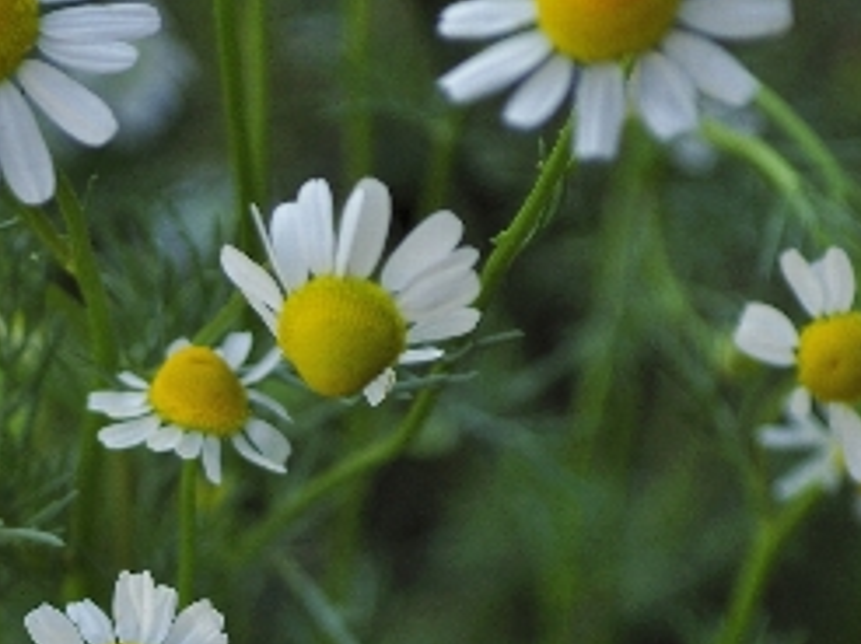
> Where along the depth axis is the daisy flower at (617,22), counting from the camera? Roughly is fine.
I'd estimate 20 centimeters.
